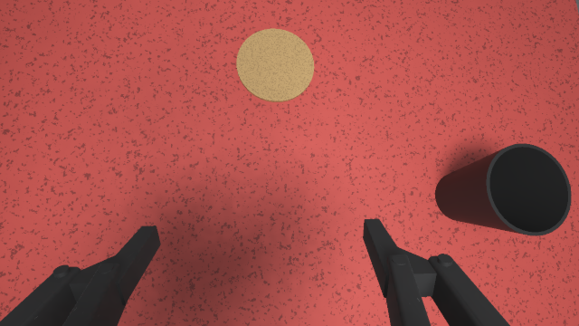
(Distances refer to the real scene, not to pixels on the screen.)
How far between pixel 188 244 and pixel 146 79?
17.9cm

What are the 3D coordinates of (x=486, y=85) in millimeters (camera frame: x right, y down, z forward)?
(237, -93, 384)

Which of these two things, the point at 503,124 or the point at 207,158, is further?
the point at 503,124

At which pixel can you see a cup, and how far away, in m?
(514,190), 0.313 m

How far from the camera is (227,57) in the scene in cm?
35.3

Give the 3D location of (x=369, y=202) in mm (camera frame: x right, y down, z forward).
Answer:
(86, 42, 342)

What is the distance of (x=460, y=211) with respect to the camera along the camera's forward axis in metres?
0.309

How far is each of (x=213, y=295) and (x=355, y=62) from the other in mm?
294

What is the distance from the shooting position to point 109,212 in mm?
311

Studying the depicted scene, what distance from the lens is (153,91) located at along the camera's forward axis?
337 mm

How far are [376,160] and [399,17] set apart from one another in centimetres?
18.1

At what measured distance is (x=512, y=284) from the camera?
34.4 centimetres

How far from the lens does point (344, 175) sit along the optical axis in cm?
34.4

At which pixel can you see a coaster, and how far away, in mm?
[275,65], 353 mm

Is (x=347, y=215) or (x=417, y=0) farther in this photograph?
(x=417, y=0)

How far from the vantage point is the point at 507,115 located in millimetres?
380

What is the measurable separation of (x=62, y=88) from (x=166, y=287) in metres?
0.228

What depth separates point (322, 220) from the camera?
1.093 feet

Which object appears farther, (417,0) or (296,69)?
(417,0)
